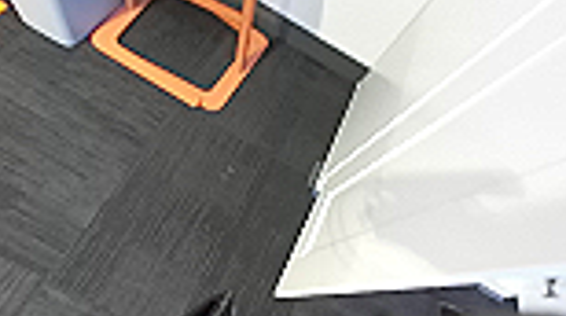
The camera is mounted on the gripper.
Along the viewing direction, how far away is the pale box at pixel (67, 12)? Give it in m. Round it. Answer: 0.92 m
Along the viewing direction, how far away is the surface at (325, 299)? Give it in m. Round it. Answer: 0.99 m
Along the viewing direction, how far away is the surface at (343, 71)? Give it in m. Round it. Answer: 1.32 m
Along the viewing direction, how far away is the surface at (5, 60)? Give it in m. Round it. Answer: 0.93 m
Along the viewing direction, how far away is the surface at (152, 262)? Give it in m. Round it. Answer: 0.87 m
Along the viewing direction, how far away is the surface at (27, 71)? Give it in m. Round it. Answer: 0.94 m
